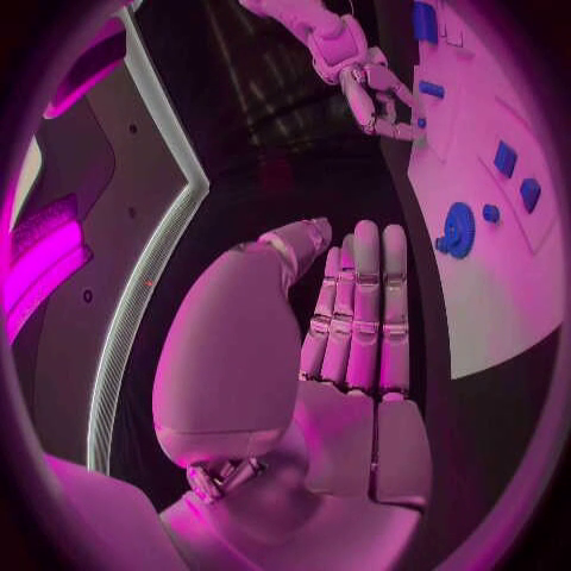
Q1. What's the distance from my viewpoint to pixel [142, 261]? (in mm) A rough figure will do. Answer in a sentence.
A1. The distance from the camera to pixel [142, 261] comes out to 848 millimetres.

